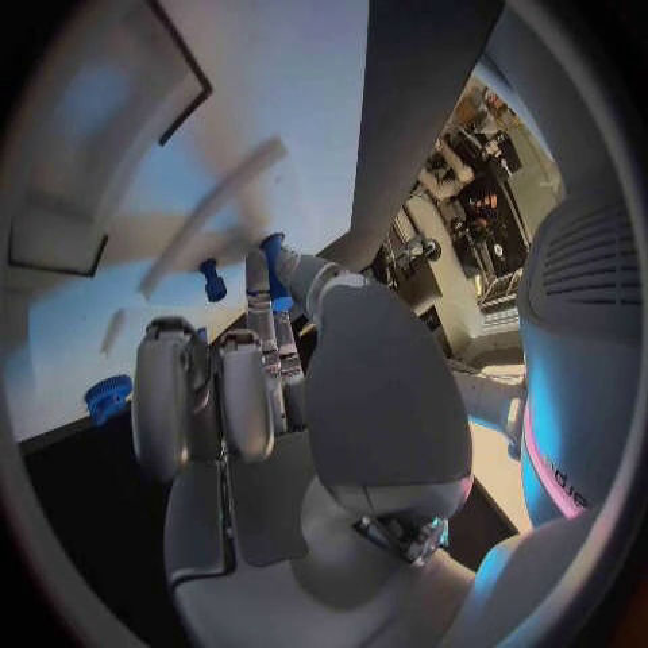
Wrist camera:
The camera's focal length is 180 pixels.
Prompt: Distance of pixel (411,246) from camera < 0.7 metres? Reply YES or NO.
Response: NO.

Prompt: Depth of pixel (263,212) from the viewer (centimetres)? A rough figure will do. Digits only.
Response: 10

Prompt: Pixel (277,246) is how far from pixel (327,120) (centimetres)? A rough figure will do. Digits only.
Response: 7

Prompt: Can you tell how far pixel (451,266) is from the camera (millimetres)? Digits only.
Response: 2592

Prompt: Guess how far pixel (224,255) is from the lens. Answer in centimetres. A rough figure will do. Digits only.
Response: 11

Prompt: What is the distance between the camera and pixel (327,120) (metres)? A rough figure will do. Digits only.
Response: 0.07

